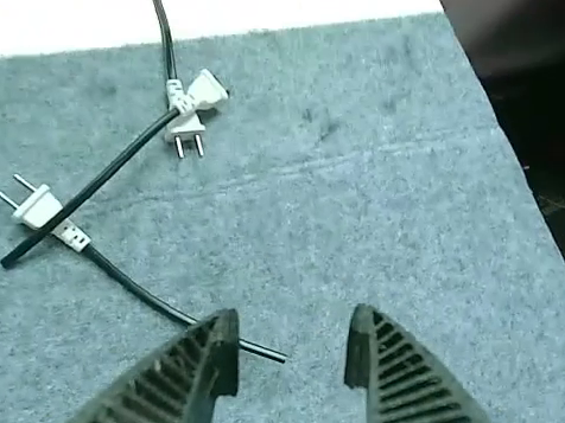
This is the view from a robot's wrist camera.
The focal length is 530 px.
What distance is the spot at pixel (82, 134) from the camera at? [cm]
31.1 cm, roughly.

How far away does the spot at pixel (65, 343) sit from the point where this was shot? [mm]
It's roughly 279 mm from the lens.

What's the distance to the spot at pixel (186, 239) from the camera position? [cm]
It's roughly 31.6 cm from the lens.

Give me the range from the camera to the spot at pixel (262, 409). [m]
0.306 m, roughly.

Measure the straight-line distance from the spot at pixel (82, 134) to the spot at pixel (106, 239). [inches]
Best guess: 2.5 in.

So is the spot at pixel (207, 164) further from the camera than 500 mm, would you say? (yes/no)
no

